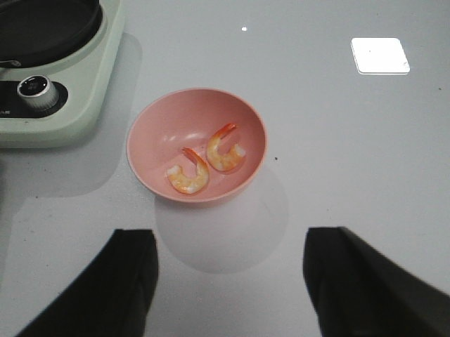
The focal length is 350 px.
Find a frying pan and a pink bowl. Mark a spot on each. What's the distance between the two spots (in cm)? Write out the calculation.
Frying pan: pixel (41, 31), depth ≈ 42.3 cm
Pink bowl: pixel (181, 119), depth ≈ 37.6 cm
Offset across the image ≈ 20.8 cm
Depth offset = 42.3 - 37.6 = 4.7 cm
Distance = √(offset across the image² + depth offset²) = √(20.8² + 4.7²) = 21.3 cm
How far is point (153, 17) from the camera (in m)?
0.529
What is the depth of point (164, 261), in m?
0.328
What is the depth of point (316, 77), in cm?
45.6
